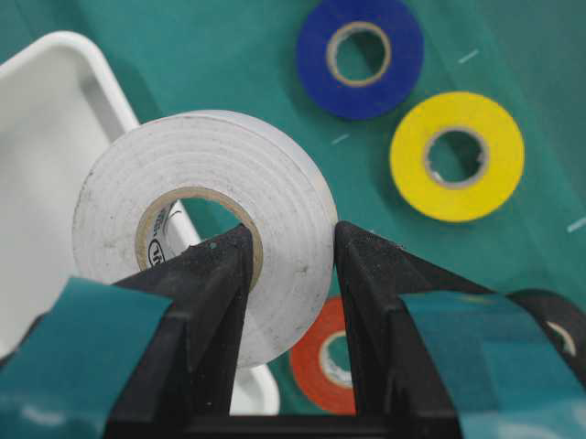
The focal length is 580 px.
Pixel (524,84) has a depth from the camera of 34.7 cm.
The camera sees pixel (416,184) at a depth of 34.8 cm.
From the lens, pixel (521,18) is about 34.3 cm away.
